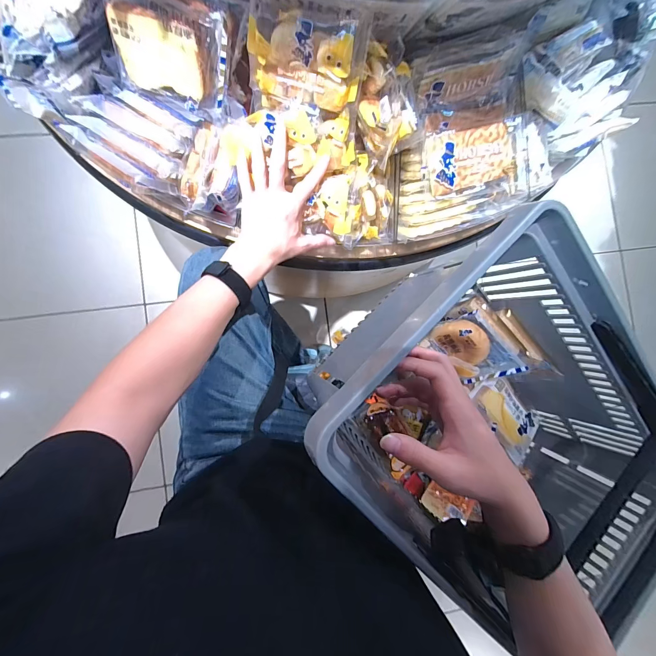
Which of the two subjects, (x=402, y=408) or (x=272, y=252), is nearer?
(x=272, y=252)

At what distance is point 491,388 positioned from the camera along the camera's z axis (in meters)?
0.514

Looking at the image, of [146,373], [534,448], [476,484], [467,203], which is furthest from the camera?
[534,448]

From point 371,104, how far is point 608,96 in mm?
464

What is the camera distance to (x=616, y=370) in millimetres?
374

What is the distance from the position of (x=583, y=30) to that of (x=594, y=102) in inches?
4.35

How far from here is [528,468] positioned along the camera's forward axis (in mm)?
561

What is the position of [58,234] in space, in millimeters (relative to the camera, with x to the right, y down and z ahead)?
(-1028, -355, 1210)

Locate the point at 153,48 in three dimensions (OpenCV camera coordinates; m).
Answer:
(-0.208, -0.332, 0.378)

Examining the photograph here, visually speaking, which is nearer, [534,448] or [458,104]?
[458,104]

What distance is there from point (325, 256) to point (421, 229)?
167 mm

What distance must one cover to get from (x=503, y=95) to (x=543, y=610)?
24.07 inches

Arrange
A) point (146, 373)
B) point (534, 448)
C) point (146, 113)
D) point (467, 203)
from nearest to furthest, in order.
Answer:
point (146, 373) < point (146, 113) < point (467, 203) < point (534, 448)

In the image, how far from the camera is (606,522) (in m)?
0.347

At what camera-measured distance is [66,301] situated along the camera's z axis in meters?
1.276

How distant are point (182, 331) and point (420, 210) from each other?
1.300 ft

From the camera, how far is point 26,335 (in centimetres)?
97.5

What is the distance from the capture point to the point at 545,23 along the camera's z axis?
0.456 meters

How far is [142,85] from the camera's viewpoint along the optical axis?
16.20 inches

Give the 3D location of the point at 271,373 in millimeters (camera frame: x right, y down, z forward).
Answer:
(-94, 76, 531)

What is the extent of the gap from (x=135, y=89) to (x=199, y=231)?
0.201 metres

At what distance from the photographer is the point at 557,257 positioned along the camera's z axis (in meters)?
0.333
